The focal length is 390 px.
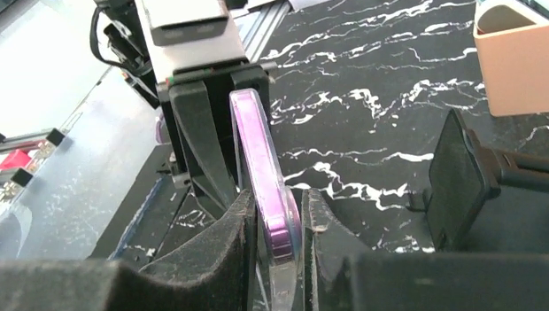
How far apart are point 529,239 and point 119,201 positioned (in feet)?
1.689

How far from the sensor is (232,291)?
0.315ft

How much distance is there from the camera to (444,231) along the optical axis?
0.249 meters

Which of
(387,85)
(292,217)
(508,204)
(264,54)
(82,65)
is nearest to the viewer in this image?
(292,217)

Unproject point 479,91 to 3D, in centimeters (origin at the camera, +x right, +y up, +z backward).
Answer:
(19.8, 6.1, -35.5)

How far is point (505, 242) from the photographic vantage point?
253 millimetres

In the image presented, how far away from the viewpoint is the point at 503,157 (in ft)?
0.729

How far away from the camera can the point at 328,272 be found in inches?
2.72

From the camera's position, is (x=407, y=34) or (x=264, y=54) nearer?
(x=407, y=34)

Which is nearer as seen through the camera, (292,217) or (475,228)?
(292,217)

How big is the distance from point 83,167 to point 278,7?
1.537 ft

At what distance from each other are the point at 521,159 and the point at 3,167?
1.005m

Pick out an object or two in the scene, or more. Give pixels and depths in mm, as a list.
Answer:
- black phone stand (467, 182): 211 mm

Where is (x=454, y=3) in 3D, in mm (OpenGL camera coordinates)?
(225, 190, -460)

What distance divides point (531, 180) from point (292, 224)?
6.81 inches

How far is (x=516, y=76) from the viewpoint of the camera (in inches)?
11.34

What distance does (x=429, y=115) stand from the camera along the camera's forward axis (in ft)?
1.209

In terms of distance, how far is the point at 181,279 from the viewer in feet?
0.214
